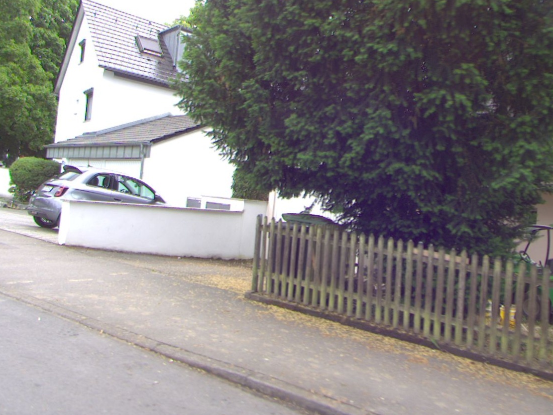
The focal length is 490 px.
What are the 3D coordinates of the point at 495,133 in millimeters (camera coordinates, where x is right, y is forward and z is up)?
(2533, 5397, 824)

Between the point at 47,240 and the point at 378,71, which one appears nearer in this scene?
the point at 378,71

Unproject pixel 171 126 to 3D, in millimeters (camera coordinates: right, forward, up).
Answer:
(-3608, 17789, 2753)

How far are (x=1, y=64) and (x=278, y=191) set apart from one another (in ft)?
93.4

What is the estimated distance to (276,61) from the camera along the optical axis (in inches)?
215

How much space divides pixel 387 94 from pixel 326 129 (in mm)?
1057

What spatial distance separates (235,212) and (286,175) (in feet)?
17.4

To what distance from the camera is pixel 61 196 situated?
1084cm

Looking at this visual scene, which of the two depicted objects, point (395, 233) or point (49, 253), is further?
point (49, 253)

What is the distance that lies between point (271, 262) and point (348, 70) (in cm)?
246

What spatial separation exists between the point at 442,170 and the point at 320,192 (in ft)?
5.51

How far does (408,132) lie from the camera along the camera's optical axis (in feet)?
18.3

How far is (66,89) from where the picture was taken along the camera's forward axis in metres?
25.5

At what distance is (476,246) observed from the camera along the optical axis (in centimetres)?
657

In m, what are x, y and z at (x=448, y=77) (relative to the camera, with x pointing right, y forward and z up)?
(1.73, 4.73, 1.26)

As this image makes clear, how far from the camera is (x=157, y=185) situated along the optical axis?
14906 mm

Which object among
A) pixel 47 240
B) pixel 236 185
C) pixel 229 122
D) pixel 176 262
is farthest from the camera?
pixel 236 185

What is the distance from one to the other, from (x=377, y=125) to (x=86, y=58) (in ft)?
68.4

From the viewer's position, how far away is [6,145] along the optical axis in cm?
4995

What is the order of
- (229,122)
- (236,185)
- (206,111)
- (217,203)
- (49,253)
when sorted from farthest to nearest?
1. (236,185)
2. (217,203)
3. (49,253)
4. (229,122)
5. (206,111)

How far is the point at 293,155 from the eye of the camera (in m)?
6.16

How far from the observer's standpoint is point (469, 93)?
15.9 ft

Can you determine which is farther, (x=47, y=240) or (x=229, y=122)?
(x=47, y=240)
